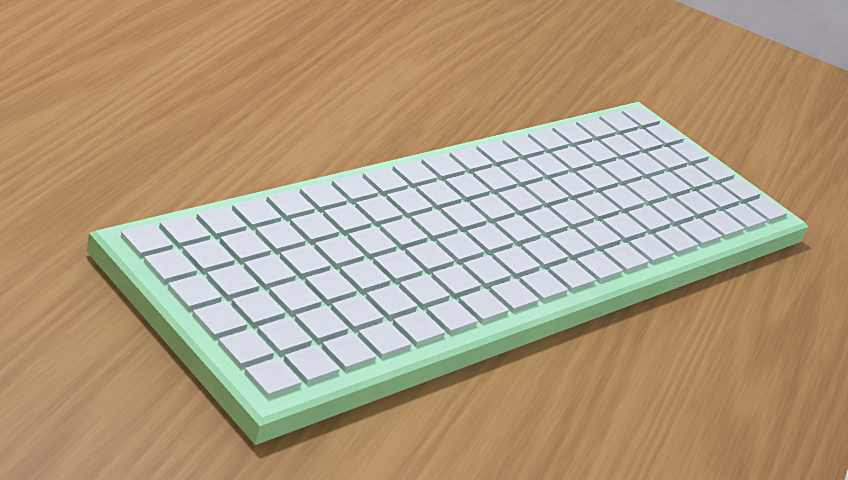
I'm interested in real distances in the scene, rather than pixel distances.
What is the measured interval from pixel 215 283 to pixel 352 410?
0.079 m

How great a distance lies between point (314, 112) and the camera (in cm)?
76.3

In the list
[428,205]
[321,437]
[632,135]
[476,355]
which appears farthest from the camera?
[632,135]

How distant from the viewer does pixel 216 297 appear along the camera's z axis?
1.933 feet

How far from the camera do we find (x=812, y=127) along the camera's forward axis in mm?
895

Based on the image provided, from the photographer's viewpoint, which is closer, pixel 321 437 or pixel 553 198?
pixel 321 437

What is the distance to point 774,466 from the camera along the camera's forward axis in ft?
2.017

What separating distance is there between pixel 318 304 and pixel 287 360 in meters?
0.041

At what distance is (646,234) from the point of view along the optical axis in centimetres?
71.7

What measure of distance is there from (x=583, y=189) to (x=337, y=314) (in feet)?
0.601

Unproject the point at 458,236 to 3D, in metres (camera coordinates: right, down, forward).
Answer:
(0.016, -0.002, 0.669)

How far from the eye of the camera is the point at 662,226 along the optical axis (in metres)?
0.722

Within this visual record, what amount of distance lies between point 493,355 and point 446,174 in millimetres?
120

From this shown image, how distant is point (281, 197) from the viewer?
660 mm

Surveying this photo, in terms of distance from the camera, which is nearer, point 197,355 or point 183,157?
point 197,355

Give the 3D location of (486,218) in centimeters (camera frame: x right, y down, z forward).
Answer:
(3.0, -1.0, 69.1)

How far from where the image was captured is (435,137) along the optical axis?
772mm
